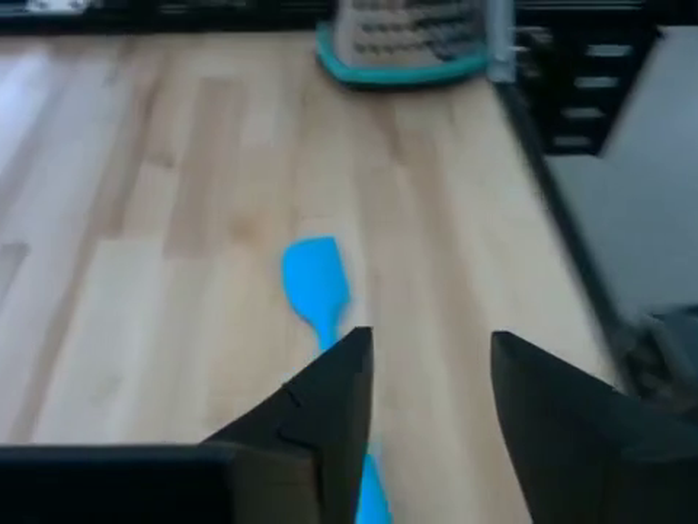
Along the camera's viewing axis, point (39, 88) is 44.5 cm out.
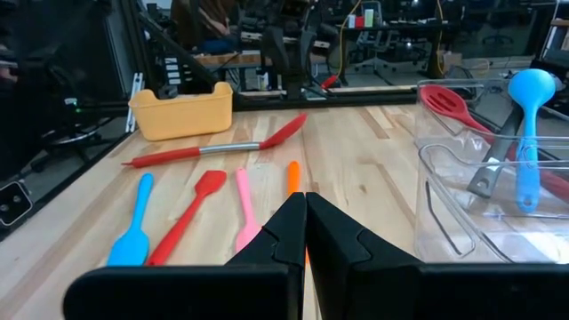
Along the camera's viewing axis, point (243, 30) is 52.0 cm out.
